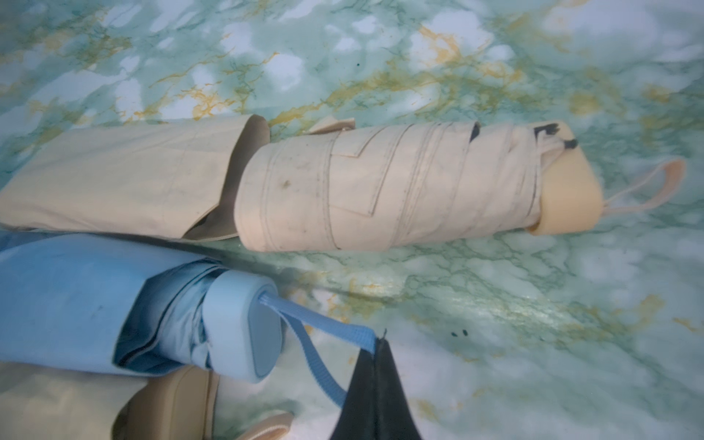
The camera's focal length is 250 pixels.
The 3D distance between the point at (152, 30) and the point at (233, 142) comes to 171 mm.
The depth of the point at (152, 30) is 211 mm.
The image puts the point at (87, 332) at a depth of 108 mm.
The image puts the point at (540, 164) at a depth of 103 mm.
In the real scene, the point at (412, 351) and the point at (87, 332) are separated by 151 mm, point to point.
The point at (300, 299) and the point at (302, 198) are 67 mm apart.
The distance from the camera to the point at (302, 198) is 106 mm.
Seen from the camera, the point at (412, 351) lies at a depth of 130 mm.
